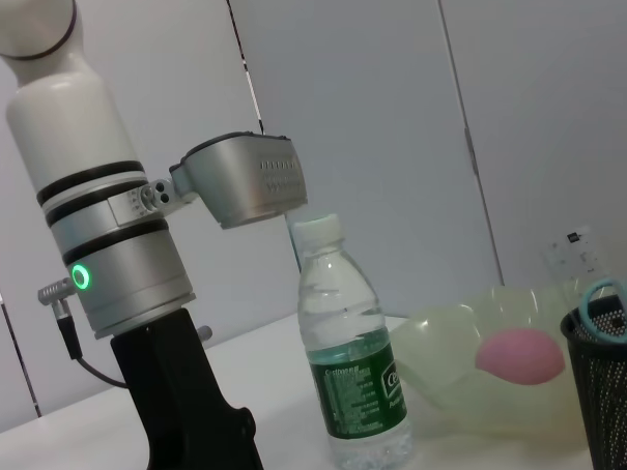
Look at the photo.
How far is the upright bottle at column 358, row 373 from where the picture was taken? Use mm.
416 mm
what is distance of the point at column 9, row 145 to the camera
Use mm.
779 mm
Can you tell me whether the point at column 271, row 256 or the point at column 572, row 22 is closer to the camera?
The point at column 572, row 22
